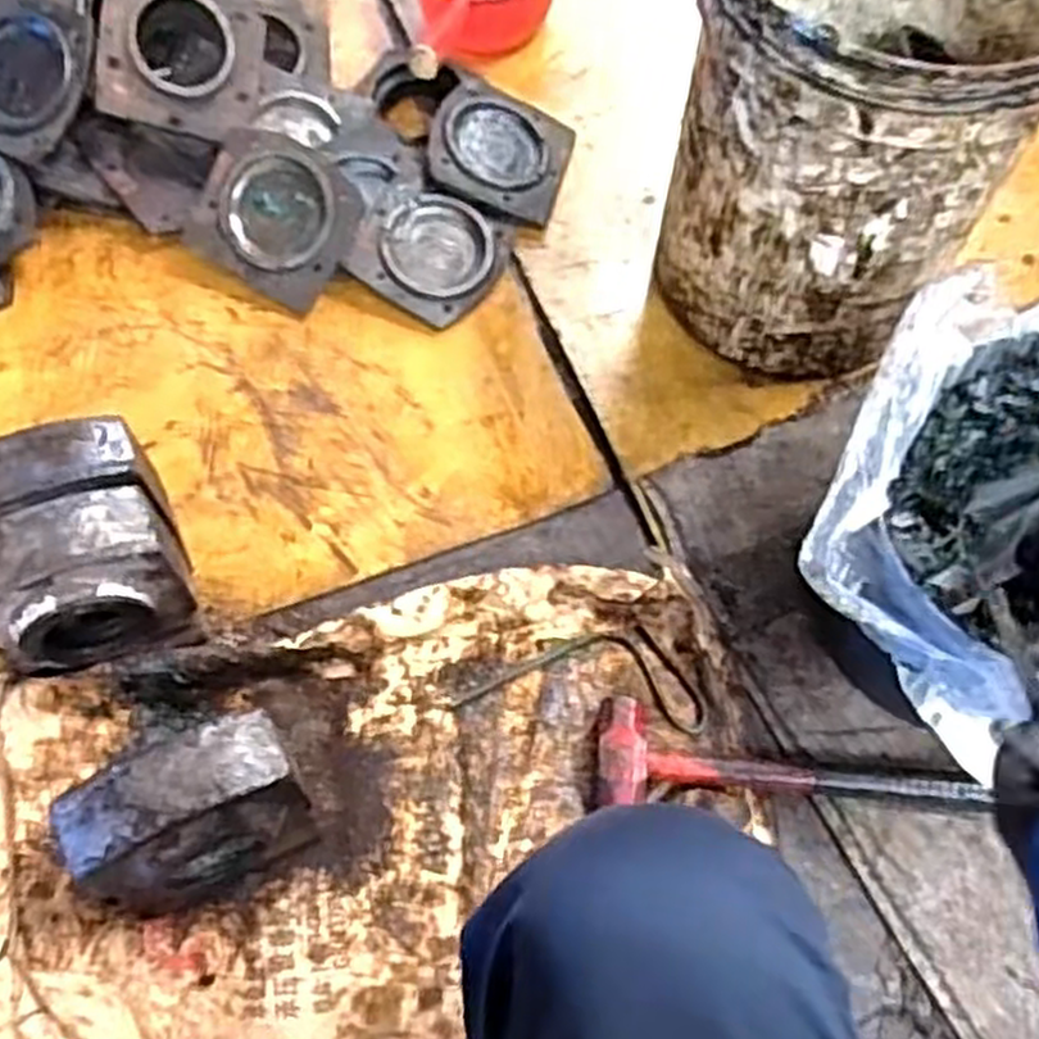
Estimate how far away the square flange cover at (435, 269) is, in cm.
97.9
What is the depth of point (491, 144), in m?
1.001
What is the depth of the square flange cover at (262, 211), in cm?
96.8
